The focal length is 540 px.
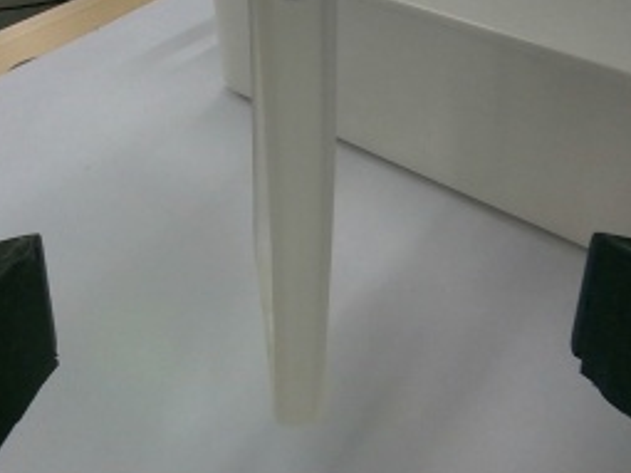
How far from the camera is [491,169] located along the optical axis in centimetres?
27.3

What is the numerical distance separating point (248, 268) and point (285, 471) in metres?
0.094

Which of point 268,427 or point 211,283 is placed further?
point 211,283

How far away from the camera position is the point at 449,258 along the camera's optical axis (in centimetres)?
27.0

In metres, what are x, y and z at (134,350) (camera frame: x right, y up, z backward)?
(-0.075, -0.047, -0.220)

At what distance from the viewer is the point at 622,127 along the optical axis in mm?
227

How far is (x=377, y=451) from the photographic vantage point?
20.3cm

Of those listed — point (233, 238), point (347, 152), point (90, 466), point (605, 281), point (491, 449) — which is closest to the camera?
point (605, 281)

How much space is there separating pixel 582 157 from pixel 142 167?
222mm

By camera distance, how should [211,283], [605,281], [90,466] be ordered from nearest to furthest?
[605,281] → [90,466] → [211,283]

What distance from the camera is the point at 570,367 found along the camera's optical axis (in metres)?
0.235

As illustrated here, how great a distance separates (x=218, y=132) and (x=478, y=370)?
0.198 m

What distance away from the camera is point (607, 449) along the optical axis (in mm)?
213

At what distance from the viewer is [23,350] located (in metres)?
0.077

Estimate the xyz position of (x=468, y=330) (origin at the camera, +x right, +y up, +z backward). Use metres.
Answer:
(0.066, -0.041, -0.243)

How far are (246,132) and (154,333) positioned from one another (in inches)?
5.80

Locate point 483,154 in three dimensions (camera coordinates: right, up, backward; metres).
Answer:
(0.082, 0.040, -0.269)

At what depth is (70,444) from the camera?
191mm

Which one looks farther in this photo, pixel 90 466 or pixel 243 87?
pixel 243 87

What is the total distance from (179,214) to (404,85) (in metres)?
0.131

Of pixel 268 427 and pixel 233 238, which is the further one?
pixel 233 238

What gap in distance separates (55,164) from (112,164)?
32 millimetres

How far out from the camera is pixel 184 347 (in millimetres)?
223
